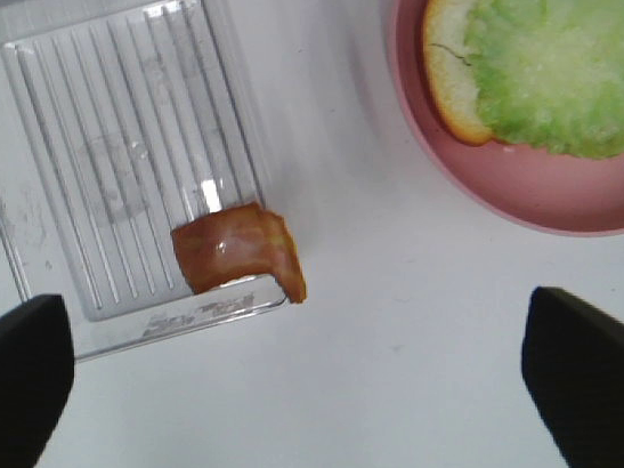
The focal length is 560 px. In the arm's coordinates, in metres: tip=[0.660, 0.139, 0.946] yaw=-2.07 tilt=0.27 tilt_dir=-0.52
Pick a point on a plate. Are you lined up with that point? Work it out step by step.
Plate: at (554, 193)
Going straight down, the gripper lands at: (290, 226)
Offset right in the image ≈ 0.154 m
Offset up in the image ≈ 0.009 m
Image right, in the arm's axes = (cos(yaw), sin(yaw)) = (cos(-2.07), sin(-2.07)) = (-0.479, -0.878)
Image up, in the arm's axes = (-sin(yaw), cos(yaw)) = (0.878, -0.479)
Move = offset right × image right + offset up × image up = 0.154 × (-0.479, -0.878) + 0.009 × (0.878, -0.479) = (-0.066, -0.140) m
Goal = tip + move = (0.660, 0.139) + (-0.066, -0.140) = (0.594, -0.001) m
Distance to move = √((-0.066)² + (-0.140)²) = 0.155 m
Lined up (within 0.02 m)? 0.155 ≥ 0.02, so no
